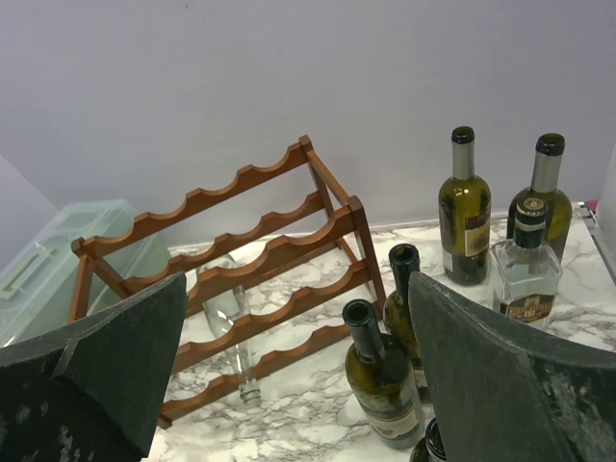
1. Scrolling through this picture from its upper end, which of the wine bottle located at x=551, y=143 or the labelled bottle located at x=526, y=271 do you come across first?
the wine bottle
2. If the wine bottle located at x=551, y=143 were slid left in the camera's view with the gripper held still, would the two get closer?
yes
3. If I draw an arrow from the gripper to the wine bottle located at x=551, y=143, does it point left or right?
right
